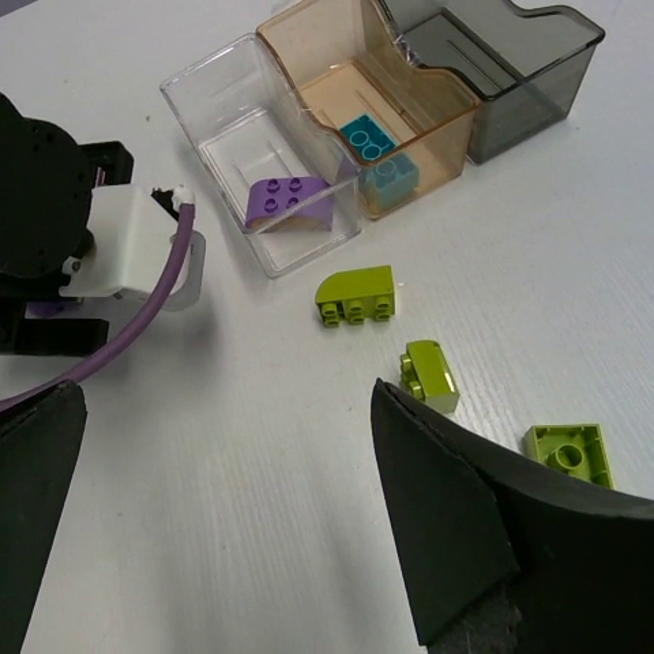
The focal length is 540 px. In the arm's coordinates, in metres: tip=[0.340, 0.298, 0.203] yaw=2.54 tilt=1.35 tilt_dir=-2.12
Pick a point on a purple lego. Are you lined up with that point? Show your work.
Purple lego: at (271, 196)
Where the gripper would land if lowered vertically: (311, 499)
Error right in the picture ~ -0.016 m
Error up in the picture ~ 0.202 m
Picture right, in the arm's axes = (cos(yaw), sin(yaw)) = (cos(2.54), sin(2.54)) = (-0.824, 0.566)
Picture up, in the arm's axes = (-sin(yaw), cos(yaw)) = (-0.566, -0.824)
Move = error right * picture right + error up * picture up = -0.016 * (-0.824, 0.566) + 0.202 * (-0.566, -0.824) = (-0.101, -0.176) m
Goal = tip + move = (0.340, 0.298) + (-0.101, -0.176) = (0.239, 0.122) m
Distance to move = sqrt((-0.101)**2 + (-0.176)**2) = 0.203 m
Lined up (within 0.02 m)? 0.203 >= 0.02, so no
